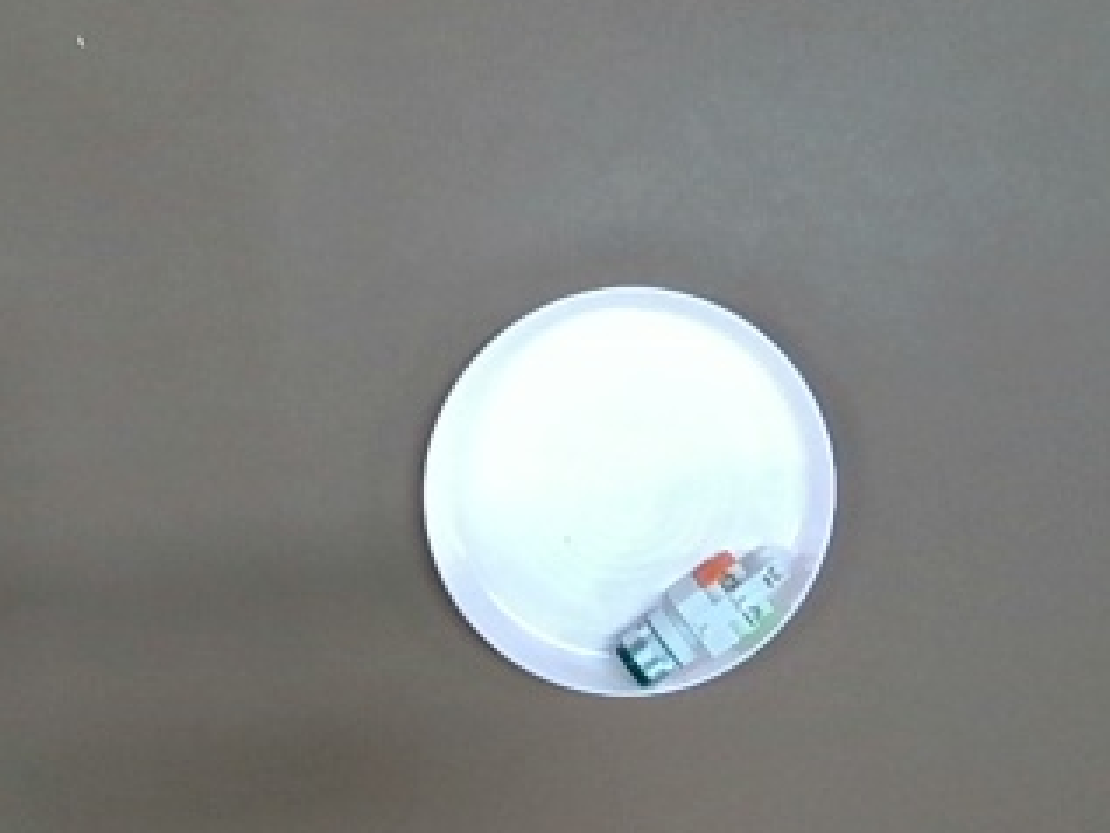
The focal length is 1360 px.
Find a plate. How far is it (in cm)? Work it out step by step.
Location: (576, 449)
Endpoints: (421, 491), (835, 491)
Span in the image = 835 − 421 = 414 px
Real span ≈ 18.6 cm
Depth = focal length × real span / span in the image = 1360 × 18.6 / 414 = 61.1 cm
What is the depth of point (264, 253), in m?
0.616
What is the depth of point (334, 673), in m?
0.642
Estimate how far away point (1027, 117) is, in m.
0.597
